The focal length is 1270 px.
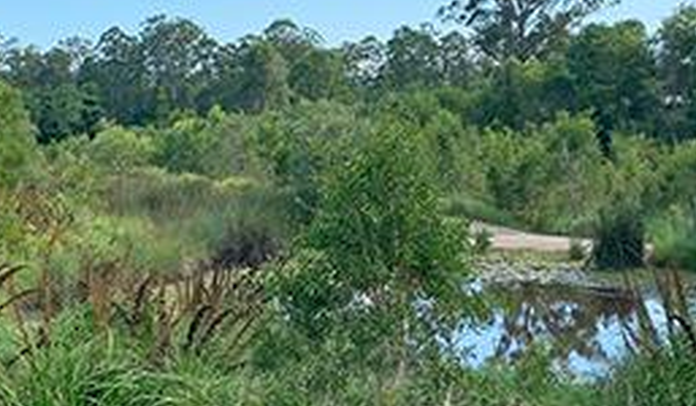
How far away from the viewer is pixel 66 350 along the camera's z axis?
458cm

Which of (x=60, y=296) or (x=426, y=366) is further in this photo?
(x=60, y=296)

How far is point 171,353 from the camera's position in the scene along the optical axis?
5451 millimetres

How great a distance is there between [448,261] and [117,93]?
4824cm

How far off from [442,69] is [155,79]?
1147cm

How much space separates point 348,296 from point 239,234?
591 inches

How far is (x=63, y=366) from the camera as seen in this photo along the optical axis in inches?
172

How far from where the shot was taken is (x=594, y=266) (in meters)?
22.7

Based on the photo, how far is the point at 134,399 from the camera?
4248 mm

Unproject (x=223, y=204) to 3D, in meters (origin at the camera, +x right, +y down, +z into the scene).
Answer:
(-1.98, 0.03, 20.19)

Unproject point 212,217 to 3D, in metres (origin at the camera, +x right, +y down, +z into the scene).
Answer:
(-2.05, 0.23, 19.31)

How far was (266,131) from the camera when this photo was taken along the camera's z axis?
93.3ft

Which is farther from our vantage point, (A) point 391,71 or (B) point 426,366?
(A) point 391,71

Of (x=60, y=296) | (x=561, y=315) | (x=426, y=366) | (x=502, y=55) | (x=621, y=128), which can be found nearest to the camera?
(x=426, y=366)

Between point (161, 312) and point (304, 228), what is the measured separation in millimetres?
1871

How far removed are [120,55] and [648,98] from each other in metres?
23.3

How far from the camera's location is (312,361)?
12.6 feet

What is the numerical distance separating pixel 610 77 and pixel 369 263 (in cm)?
3466

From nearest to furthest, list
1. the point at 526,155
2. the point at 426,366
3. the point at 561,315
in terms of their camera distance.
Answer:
1. the point at 426,366
2. the point at 561,315
3. the point at 526,155

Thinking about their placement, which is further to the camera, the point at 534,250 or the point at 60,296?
the point at 534,250

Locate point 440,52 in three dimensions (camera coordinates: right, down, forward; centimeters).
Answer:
(368, -597, 5059)

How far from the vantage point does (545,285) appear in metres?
19.9

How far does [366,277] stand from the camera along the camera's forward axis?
3.93m
